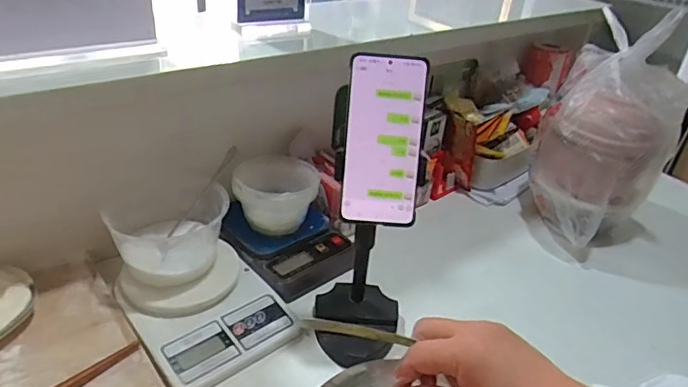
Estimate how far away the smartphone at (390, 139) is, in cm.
49.3
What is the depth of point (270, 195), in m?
0.70
